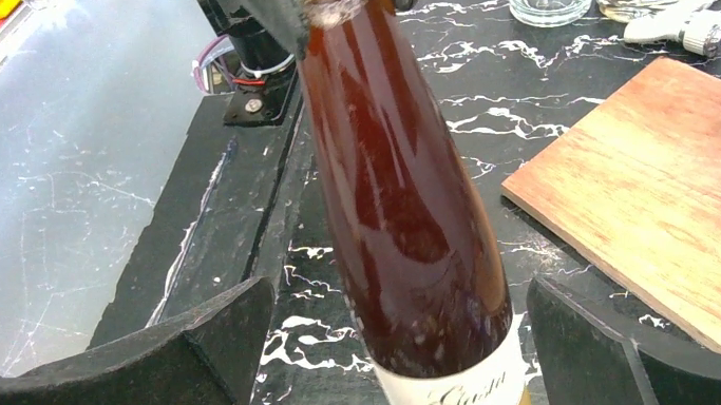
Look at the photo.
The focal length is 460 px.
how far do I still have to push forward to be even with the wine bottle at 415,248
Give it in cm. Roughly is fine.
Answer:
That'd be 2 cm.
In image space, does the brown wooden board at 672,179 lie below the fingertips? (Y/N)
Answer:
N.
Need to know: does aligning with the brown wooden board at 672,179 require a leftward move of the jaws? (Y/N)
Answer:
N.
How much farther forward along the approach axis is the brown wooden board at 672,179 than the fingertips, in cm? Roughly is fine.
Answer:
Approximately 17 cm.
